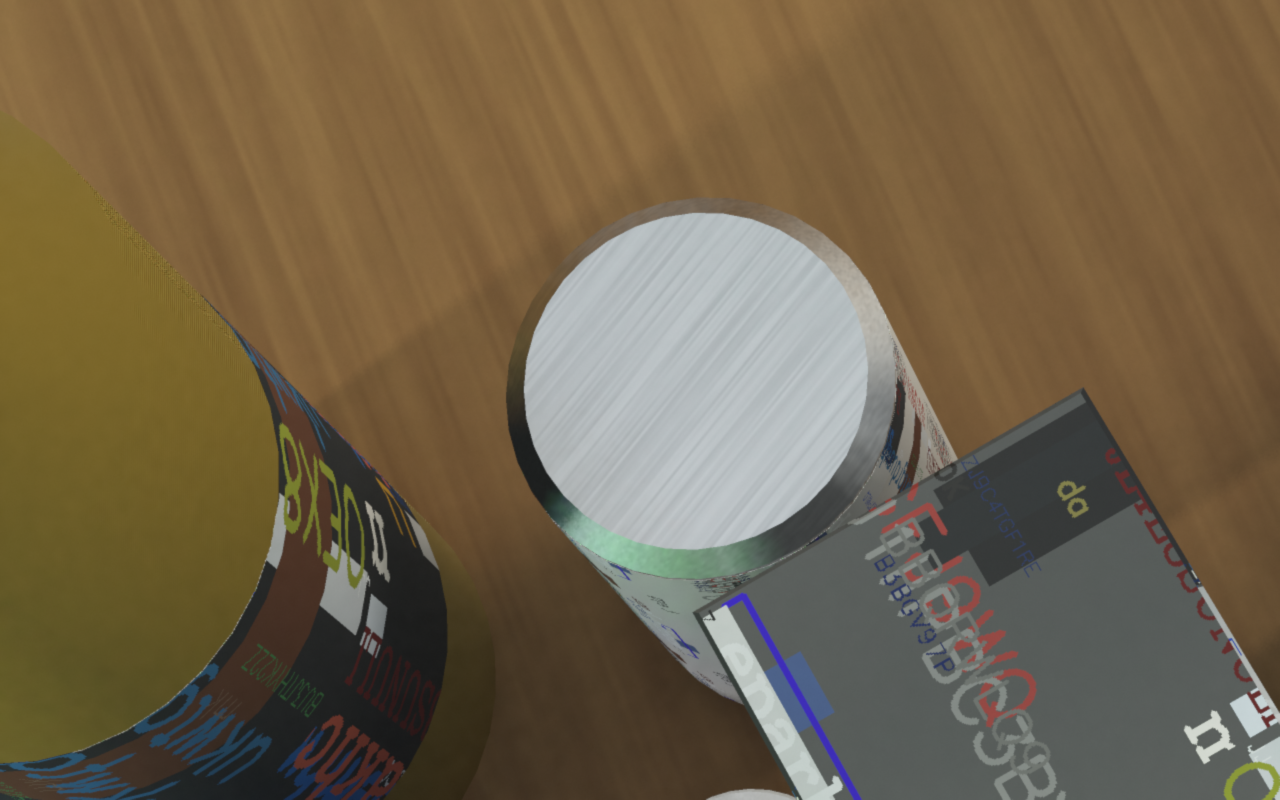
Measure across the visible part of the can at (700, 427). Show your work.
Real size ~ 6.6 cm
Opposite edges: (586, 558), (850, 259)
Apparent size = sqrt((850 - 586)**2 + (558 - 259)**2) = 399 px
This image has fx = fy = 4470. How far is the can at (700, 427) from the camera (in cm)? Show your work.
Distance = focal length * real size / apparent size = 4470 * 6.6 / 399 = 73.9 cm
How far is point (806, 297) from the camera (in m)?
0.740
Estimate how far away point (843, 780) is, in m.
0.620
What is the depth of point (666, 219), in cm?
74.8
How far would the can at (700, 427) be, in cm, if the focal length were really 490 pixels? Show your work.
Distance = focal length * real size / apparent size = 490 * 6.6 / 399 = 8.1 cm
